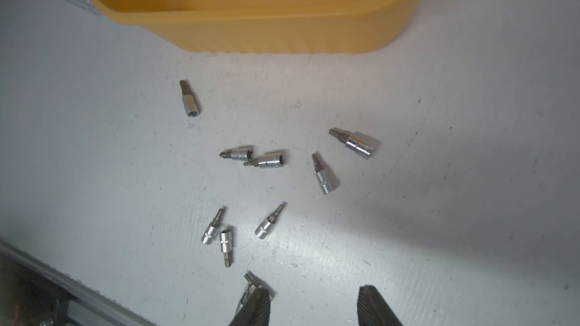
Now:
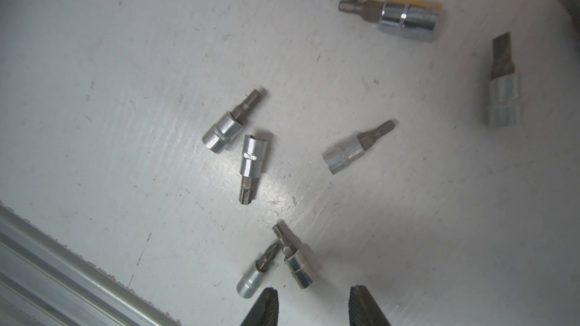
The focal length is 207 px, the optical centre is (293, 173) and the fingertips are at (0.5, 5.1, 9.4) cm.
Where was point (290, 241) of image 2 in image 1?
[254, 281]
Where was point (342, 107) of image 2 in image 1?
[261, 204]
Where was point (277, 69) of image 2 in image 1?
[228, 195]
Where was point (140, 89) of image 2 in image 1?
[173, 223]
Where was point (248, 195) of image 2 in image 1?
[228, 261]
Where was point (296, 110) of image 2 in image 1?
[241, 211]
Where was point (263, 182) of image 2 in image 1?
[235, 252]
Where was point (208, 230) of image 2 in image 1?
[215, 288]
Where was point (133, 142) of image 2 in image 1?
[173, 249]
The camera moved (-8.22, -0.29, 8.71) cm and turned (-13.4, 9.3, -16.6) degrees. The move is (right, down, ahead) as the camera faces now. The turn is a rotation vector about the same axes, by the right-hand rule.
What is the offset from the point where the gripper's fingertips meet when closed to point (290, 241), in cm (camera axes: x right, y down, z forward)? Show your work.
Match in image 1: (254, 281)
Lens distortion: small
Without the rotation = (254, 281) rotated by (13.4, -9.3, 16.6) degrees = (201, 210)
Shift in x = 201 - 290 = -89 px
Pixels from centre = 201 - 293 = -92 px
Depth = (focal length · move right - pixels from centre · move ahead) / shift = (207 · (-8.22) - (-92) · 8.71) / (-89) = (-1701.54 - (-801.32)) / (-89) = -900.22 / (-89) = 10.1 cm
Right of the camera ≈ -0.2 cm
Down from the camera ≈ 3.1 cm
From the fingertips = (right, down, depth) - fingertips = (-0.2, 3.1, 10.1) - (0.5, 5.1, 9.4) = (-0.7, -2.0, 0.7) cm
Is that point where the fingertips would close? maybe
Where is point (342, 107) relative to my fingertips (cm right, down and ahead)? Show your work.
Match in image 1: (261, 204)
Lens distortion: small
Without the rotation = (261, 204) rotated by (13.4, -9.3, 16.6) degrees = (225, 140)
Shift in x = 225 - 342 = -117 px
Pixels from centre = 225 - 293 = -68 px
Depth = (focal length · move right - pixels from centre · move ahead) / shift = (207 · (-8.22) - (-68) · 8.71) / (-117) = (-1701.54 - (-592.28)) / (-117) = -1109.26 / (-117) = 9.5 cm
Right of the camera ≈ 2.3 cm
Down from the camera ≈ -2.8 cm
From the fingertips = (right, down, depth) - fingertips = (2.3, -2.8, 9.5) - (0.5, 5.1, 9.4) = (1.8, -7.9, 0.1) cm
Is that point where the fingertips would close? no
